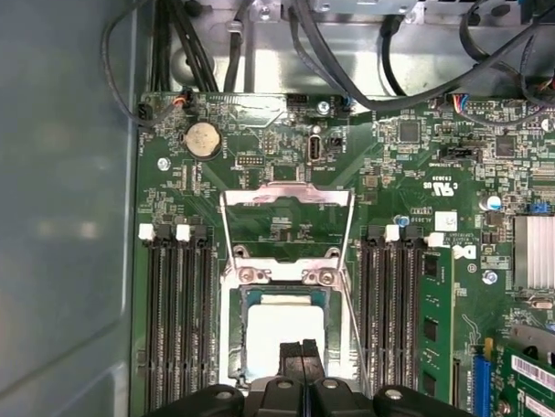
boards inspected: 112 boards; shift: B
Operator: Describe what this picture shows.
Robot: A black gripper reaches over a green computer motherboard with an open processor socket, rows of memory slots and loose black cables along the top.
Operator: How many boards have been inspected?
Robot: 112 boards
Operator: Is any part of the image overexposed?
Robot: Yes, the processor's top is washed out.
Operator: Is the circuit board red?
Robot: No, it's green.
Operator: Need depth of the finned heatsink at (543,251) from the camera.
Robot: approximately 20.3cm
